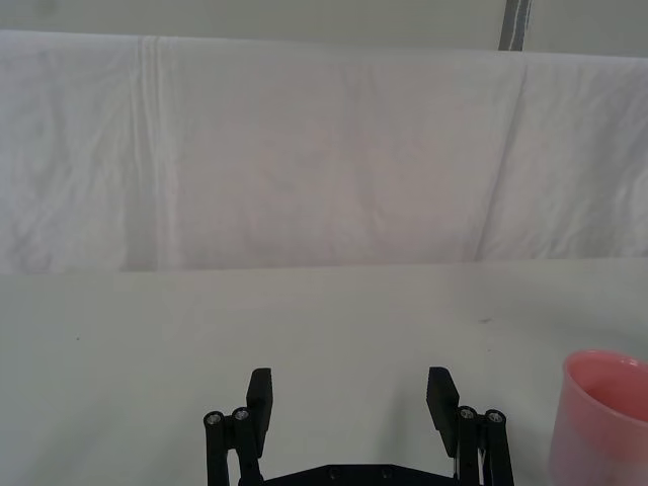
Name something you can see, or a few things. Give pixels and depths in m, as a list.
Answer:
- wrinkled white sheet [303,153]: 0.557 m
- white counter [303,324]: 0.449 m
- pink cup lid [604,415]: 0.226 m

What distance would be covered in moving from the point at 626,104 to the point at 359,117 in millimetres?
400

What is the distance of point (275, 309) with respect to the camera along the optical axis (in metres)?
0.477

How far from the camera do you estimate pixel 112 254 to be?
590mm

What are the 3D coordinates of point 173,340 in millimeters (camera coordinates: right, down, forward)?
(-160, 102, 417)

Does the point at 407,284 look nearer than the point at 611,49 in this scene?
Yes

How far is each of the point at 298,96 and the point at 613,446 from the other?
1.545ft

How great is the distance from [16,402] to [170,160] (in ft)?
1.067

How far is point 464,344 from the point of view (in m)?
0.422

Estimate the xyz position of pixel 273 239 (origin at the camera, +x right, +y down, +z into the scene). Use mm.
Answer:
(-81, -6, 608)

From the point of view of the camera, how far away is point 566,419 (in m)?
0.254

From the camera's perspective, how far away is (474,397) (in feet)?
1.169

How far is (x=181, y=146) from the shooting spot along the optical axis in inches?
21.11

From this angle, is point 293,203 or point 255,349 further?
point 293,203

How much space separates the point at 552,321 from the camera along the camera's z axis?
46.8 centimetres

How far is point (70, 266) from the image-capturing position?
59.0 centimetres

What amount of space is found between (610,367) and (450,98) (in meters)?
0.396

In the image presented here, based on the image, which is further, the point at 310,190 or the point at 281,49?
the point at 310,190
